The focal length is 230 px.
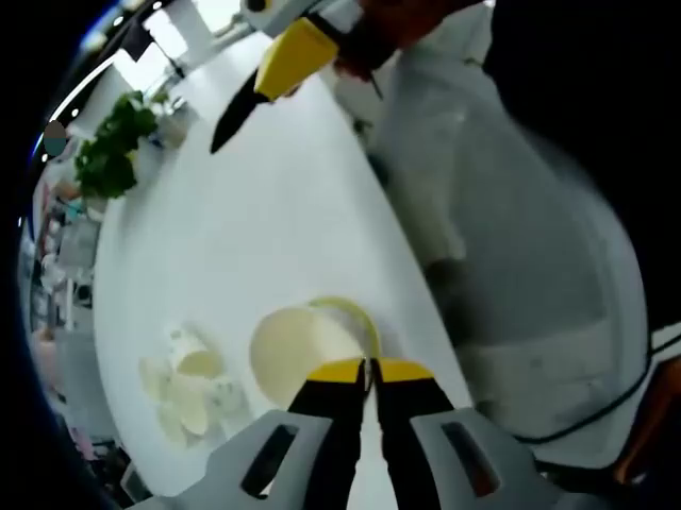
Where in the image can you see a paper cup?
(296, 353)

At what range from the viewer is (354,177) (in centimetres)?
27.7

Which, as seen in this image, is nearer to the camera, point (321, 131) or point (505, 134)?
point (505, 134)

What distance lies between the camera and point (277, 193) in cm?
29.2

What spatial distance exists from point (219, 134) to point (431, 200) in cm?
22.3

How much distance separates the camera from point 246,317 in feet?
0.83

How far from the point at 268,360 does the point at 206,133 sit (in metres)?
0.58

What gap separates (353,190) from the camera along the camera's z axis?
27.3 cm

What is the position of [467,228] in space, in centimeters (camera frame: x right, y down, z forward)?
(10.3, -3.2, 20.7)

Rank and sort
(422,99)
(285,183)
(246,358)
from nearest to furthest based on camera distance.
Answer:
(422,99) < (246,358) < (285,183)

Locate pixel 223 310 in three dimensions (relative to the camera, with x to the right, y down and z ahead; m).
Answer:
(-0.190, 0.067, 0.261)

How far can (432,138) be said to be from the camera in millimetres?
202

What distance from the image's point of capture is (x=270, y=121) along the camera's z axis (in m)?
0.35

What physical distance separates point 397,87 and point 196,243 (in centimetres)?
37.1

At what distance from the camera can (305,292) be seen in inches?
9.80

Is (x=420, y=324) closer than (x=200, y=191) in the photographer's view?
Yes

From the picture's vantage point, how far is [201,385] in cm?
17.6

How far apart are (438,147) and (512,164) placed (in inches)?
3.20

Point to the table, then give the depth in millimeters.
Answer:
(266, 223), 282 millimeters
